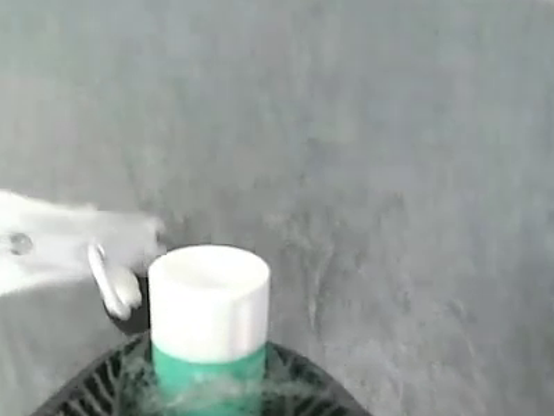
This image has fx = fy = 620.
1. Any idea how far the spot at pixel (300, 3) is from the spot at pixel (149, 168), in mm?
roughly 166 millimeters
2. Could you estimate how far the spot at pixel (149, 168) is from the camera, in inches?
roughly 15.8 inches
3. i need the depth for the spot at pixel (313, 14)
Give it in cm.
roughly 45.4 centimeters
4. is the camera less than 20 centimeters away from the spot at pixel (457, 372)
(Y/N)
N
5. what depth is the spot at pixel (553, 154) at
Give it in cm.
roughly 38.0 centimeters
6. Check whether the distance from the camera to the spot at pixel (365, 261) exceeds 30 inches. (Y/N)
N
